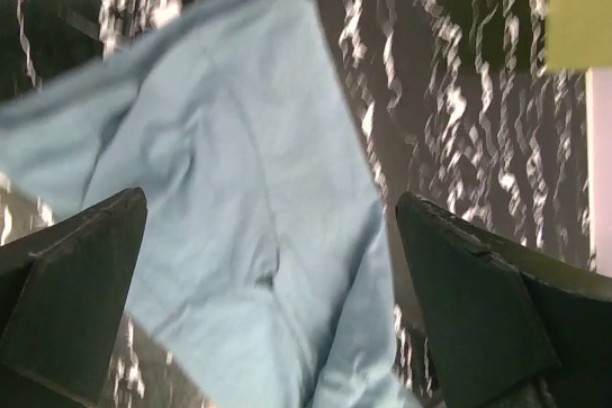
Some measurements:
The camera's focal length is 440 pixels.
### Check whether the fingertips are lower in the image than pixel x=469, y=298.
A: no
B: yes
A

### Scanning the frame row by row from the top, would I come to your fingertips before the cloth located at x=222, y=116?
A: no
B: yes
A

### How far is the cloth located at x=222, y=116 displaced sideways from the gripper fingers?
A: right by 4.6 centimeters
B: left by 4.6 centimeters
B

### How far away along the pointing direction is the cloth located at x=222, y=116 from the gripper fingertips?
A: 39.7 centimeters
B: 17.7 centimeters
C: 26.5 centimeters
B

